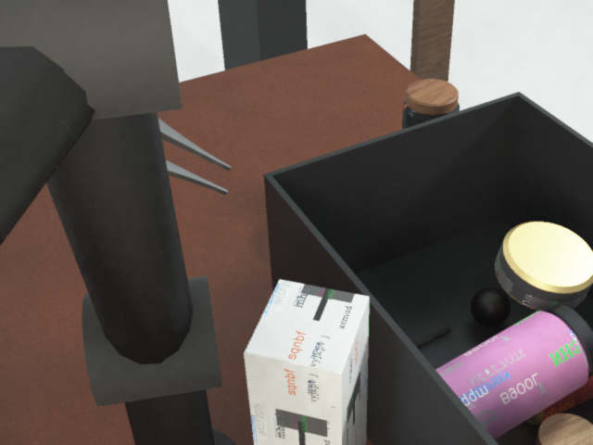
**Question:** Is it the spot at (102, 162) or the can near (545, 266) that's closer to the camera?
**Answer:** the spot at (102, 162)

**Question:** From the camera's point of view, how much farther is the spot at (257, 188) than the jar near (523, 368)?
**Answer:** 39.3cm

**Question:** Tell which is farther away: the spot at (369, 427) or the spot at (467, 104).
**Answer:** the spot at (467, 104)

**Question:** Determine whether the spot at (291, 45) is located at a distance greater than 300cm from the camera.
**Answer:** no

**Question:** Need depth of the spot at (187, 428) from the camera.
**Answer:** 63.4cm

**Question:** Please tell me the depth of the spot at (536, 178) as seen from the camera.
**Answer:** 91.7cm

**Question:** Tell me how far it is between the can near (545, 266) and the jar near (523, 368).
**Answer:** 10.7cm

